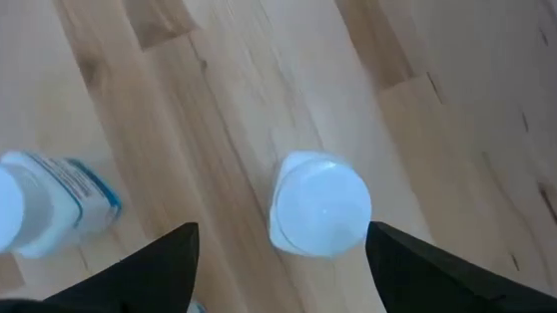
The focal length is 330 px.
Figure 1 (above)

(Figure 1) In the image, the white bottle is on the left.
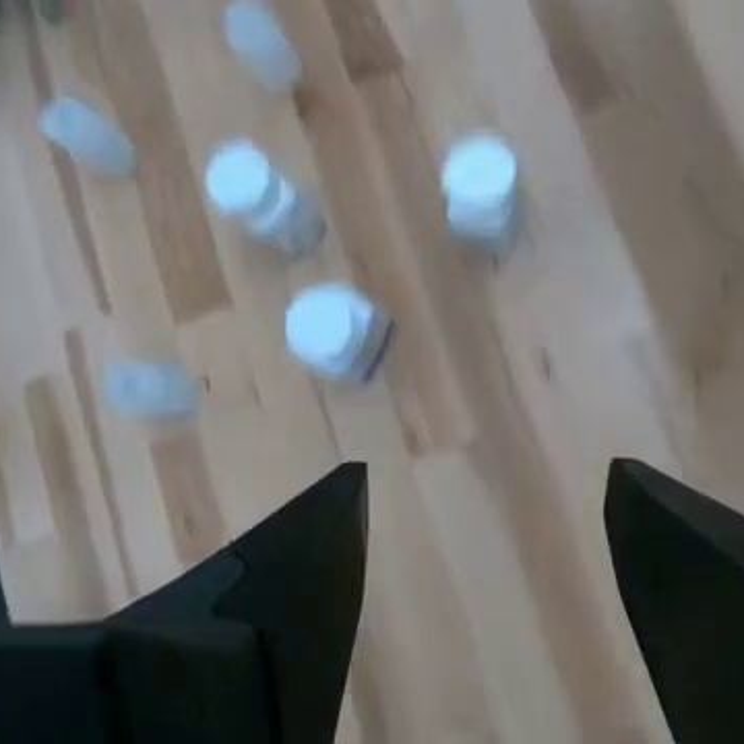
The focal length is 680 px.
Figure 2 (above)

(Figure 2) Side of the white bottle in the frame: left.
